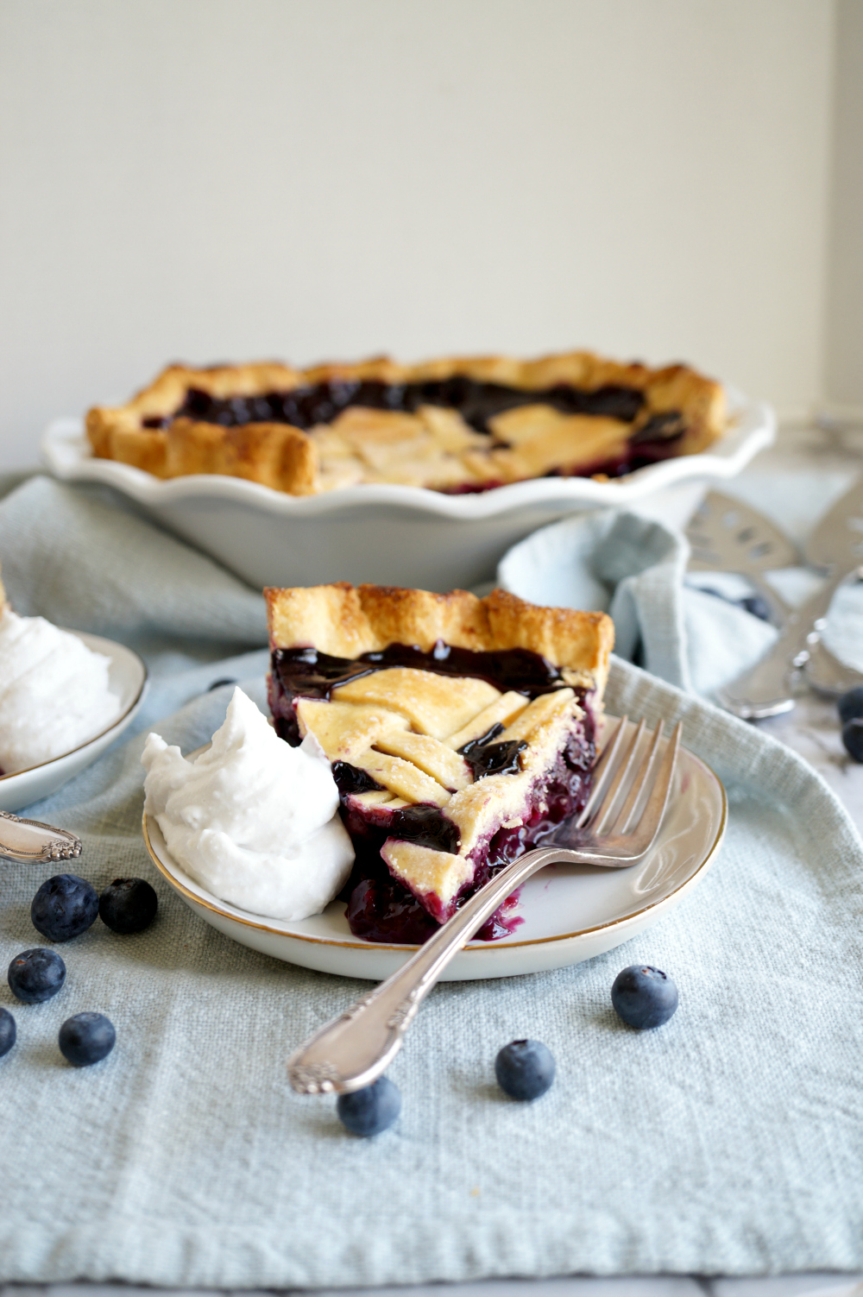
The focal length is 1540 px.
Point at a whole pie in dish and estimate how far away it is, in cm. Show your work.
Location: (409, 419)
Opposite edges: (87, 430), (721, 414)
Apparent size = √((721 − 87)² + (430 − 414)²) = 634 px
Actual size ≈ 27.8 cm
Depth = focal length × actual size ÷ apparent size = 1540 × 27.8 ÷ 634 = 67.5 cm
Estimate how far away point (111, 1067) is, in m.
0.372
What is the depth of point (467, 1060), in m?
0.370
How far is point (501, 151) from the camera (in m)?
0.825
